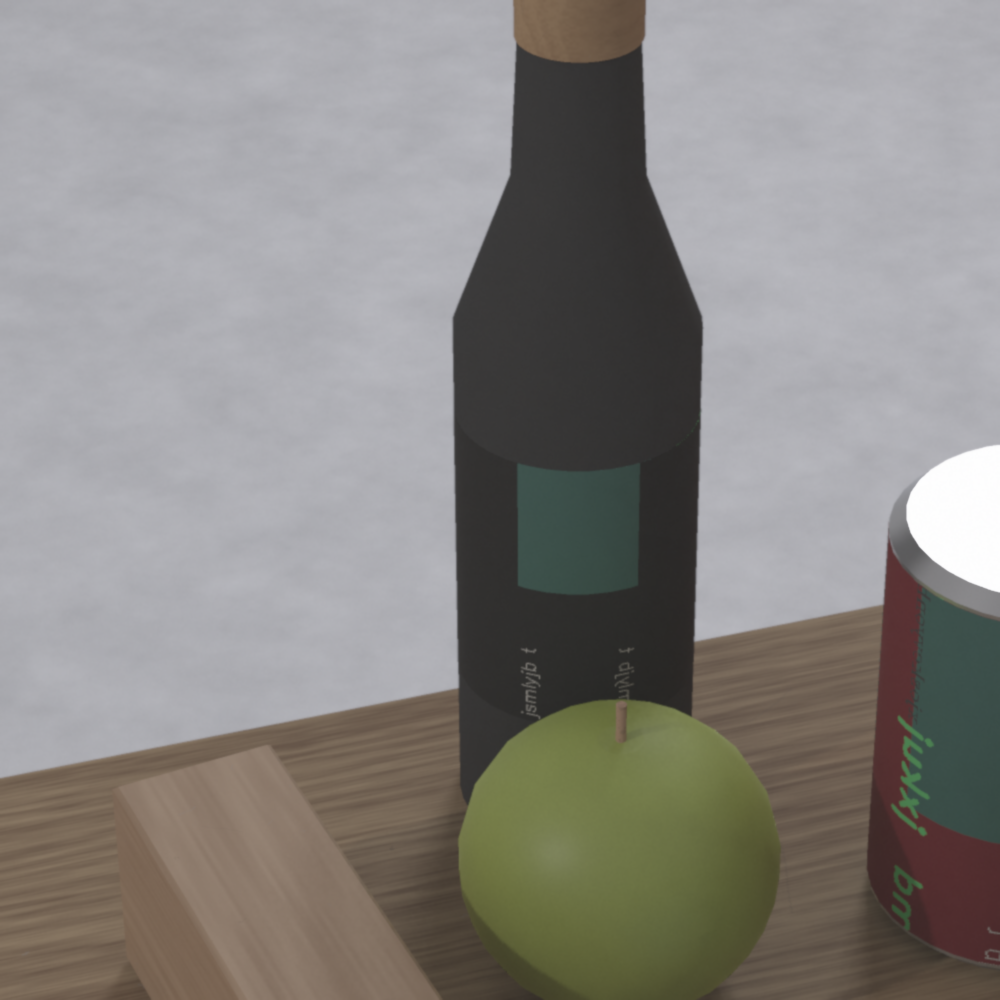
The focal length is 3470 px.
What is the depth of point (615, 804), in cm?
79.0
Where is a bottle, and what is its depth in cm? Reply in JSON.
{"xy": [574, 403], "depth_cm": 80.7}
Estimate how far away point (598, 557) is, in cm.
83.1
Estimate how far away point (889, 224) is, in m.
2.628
